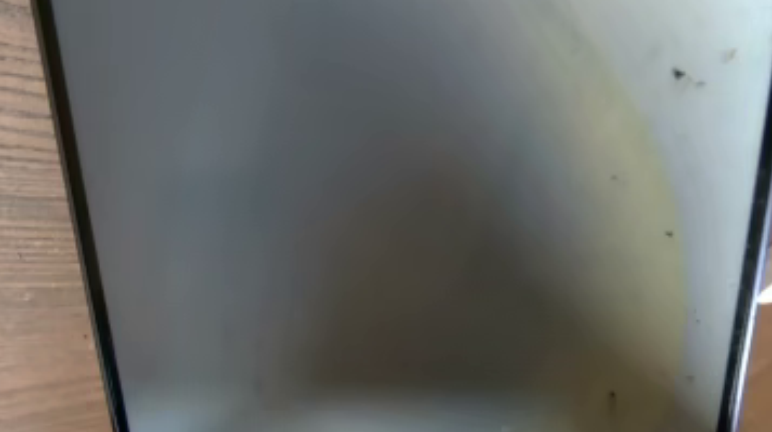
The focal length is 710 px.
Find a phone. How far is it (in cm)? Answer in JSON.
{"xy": [420, 65], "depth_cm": 7.2}
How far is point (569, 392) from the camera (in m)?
0.083
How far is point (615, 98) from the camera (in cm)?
7.1
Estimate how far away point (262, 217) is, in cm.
7.6
